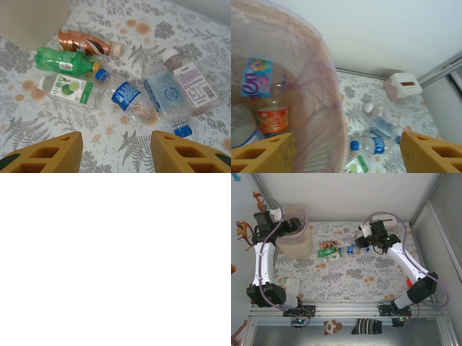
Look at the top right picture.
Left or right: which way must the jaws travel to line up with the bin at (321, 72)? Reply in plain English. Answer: The bin at (321, 72) is positioned to the gripper's left.
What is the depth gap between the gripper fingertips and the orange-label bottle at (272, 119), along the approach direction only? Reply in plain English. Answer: In the gripper's forward direction, the gap from the tips to the orange-label bottle at (272, 119) measures 14.6 centimetres.
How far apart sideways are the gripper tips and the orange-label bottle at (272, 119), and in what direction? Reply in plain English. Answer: The left-right offset of the orange-label bottle at (272, 119) with respect to the end effector is 14.3 centimetres left.
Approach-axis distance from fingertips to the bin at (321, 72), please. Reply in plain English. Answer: In the pointing direction, the distance still to close between the jaws and the bin at (321, 72) is 12.3 centimetres.
